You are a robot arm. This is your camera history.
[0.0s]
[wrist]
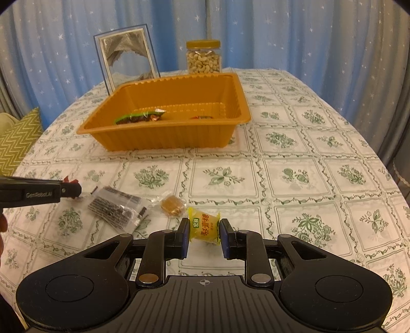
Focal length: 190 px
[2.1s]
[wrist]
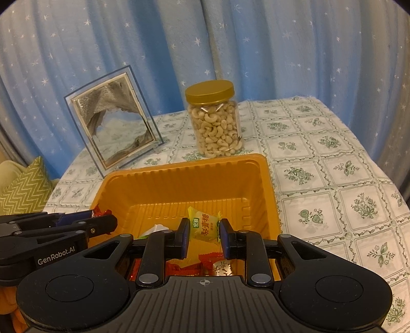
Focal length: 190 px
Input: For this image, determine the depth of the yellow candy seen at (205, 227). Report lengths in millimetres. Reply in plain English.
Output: Approximately 137 mm.
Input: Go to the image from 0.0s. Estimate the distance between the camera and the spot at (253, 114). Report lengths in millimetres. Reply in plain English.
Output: I'd estimate 365 mm.
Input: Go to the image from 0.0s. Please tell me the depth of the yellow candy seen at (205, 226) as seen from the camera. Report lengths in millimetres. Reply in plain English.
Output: It's roughly 136 mm from the lens.
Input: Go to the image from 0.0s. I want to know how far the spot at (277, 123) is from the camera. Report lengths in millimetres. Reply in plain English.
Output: Somewhere near 336 mm.
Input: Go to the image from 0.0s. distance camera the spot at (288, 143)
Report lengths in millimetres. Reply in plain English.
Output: The camera is 293 mm from the spot at (288, 143).
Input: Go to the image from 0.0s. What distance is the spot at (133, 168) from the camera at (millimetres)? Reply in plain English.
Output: Approximately 273 mm.
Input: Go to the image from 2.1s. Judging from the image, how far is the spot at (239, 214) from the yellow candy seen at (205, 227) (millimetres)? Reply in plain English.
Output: I get 150 mm.
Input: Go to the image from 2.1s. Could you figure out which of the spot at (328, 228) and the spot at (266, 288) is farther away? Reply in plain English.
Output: Farther: the spot at (328, 228)
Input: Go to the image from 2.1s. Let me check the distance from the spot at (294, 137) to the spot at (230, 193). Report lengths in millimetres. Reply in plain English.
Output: That's roughly 215 mm.
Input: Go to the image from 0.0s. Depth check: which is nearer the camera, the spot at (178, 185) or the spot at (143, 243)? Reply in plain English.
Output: I'd say the spot at (143, 243).
